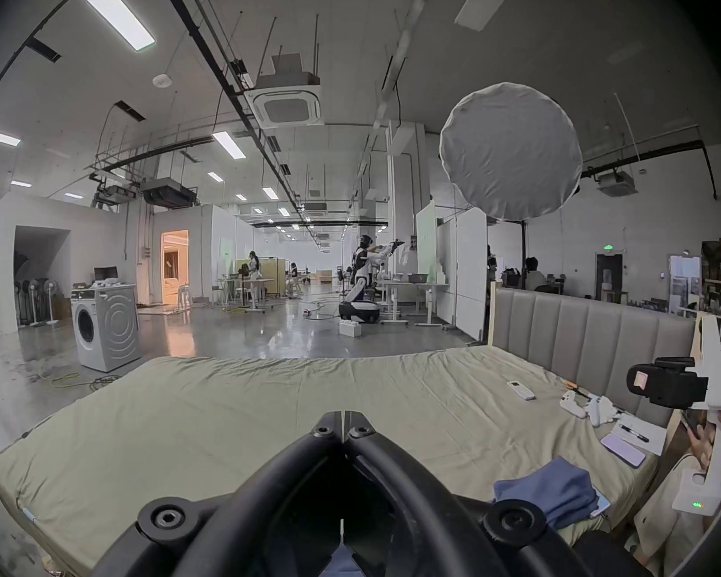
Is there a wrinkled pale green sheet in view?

Yes

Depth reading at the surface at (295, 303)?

Maybe 22.0 feet.

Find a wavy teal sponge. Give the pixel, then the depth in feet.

There isn't a wavy teal sponge in this view.

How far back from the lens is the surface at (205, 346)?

Maybe 9.5 feet.

